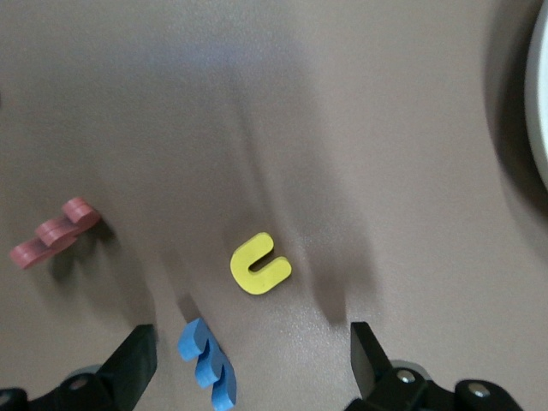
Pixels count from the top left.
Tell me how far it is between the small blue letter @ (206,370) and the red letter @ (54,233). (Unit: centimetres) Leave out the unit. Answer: 8.2
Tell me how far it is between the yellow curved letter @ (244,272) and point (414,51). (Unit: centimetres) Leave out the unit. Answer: 12.9
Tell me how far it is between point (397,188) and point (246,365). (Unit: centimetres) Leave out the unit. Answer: 11.3
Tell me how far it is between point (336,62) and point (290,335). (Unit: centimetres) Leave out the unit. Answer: 13.1
